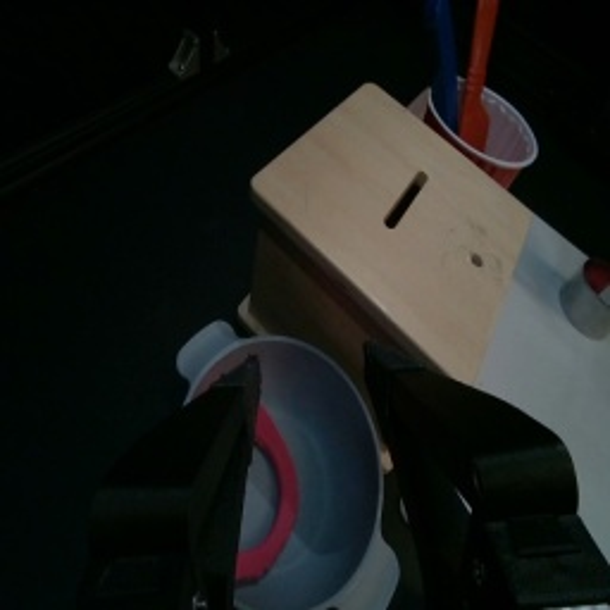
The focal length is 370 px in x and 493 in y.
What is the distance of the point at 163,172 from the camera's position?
1.238ft

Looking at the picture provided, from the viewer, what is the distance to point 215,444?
0.280 ft

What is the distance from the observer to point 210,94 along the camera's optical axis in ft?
1.466

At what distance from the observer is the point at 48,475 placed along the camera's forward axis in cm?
23.9

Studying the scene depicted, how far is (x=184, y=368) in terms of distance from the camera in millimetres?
281

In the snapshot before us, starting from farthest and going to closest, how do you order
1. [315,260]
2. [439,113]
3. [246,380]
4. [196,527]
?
[439,113], [315,260], [246,380], [196,527]

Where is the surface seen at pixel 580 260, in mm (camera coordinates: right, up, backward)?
(330, 45, -444)

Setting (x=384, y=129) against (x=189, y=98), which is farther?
(x=189, y=98)

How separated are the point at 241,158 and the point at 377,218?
0.223 meters

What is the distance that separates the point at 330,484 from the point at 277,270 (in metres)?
0.119

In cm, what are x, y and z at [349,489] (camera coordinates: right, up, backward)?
(2.8, -9.1, -25.3)

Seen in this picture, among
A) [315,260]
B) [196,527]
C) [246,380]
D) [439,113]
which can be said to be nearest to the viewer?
[196,527]

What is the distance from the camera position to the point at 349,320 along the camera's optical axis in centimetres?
23.6

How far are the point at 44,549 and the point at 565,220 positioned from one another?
59.6 cm

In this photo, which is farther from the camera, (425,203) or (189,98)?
(189,98)

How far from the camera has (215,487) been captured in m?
0.086

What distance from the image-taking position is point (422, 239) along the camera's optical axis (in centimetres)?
24.3

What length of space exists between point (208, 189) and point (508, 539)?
14.32 inches

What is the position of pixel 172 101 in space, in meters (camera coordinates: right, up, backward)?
(-0.153, 0.178, -0.420)

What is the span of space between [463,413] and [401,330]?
12.1cm

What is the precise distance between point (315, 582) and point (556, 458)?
19.4 centimetres

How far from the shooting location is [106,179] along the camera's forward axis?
1.173ft
